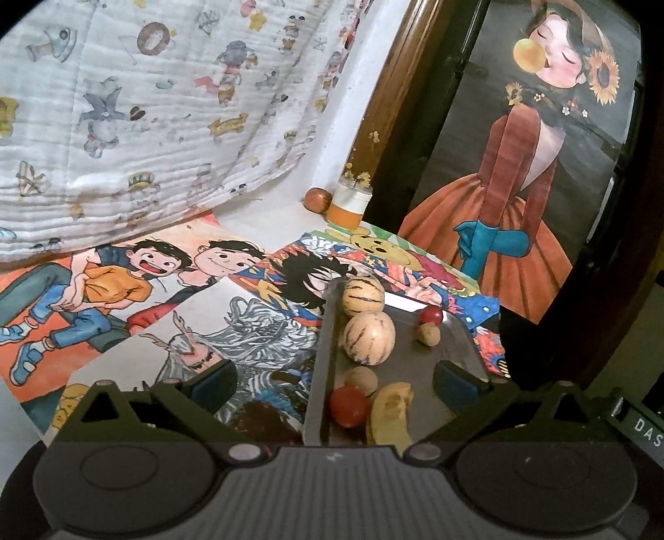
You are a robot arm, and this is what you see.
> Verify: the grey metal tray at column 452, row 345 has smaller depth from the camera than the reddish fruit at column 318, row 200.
yes
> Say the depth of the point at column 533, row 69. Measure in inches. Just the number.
24.9
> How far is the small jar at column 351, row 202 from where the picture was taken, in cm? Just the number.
65.3
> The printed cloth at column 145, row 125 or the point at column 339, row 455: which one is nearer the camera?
point at column 339, row 455
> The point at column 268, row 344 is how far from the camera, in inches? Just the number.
10.5
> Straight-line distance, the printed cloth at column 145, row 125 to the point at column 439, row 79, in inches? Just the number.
34.5
